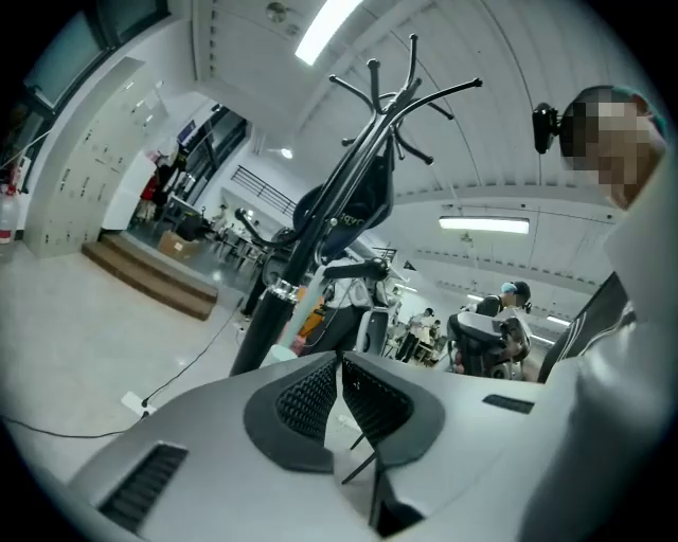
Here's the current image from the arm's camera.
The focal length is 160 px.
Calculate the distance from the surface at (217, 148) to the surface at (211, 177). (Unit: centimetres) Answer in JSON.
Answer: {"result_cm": 121}
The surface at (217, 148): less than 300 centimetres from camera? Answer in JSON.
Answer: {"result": false}
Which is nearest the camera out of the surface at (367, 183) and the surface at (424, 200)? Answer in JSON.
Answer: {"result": "surface at (367, 183)"}
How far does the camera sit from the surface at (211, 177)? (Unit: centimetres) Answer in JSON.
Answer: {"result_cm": 454}
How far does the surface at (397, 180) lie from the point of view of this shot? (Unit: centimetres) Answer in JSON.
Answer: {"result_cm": 222}
